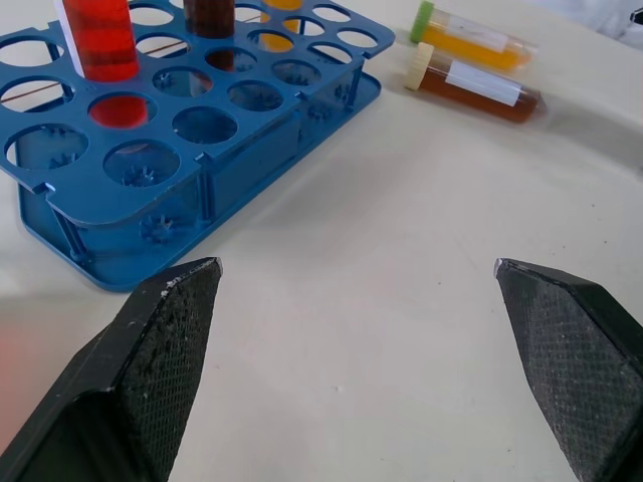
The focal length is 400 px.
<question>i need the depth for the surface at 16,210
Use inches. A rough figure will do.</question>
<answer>7 inches</answer>
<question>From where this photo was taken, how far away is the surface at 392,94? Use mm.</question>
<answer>314 millimeters</answer>
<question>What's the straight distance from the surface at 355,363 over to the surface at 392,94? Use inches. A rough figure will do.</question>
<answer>9 inches</answer>
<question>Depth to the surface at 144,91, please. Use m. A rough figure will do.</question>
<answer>0.19 meters</answer>
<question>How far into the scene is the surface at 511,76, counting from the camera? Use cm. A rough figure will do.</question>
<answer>37 centimeters</answer>
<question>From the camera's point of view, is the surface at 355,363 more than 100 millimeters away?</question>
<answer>Yes</answer>
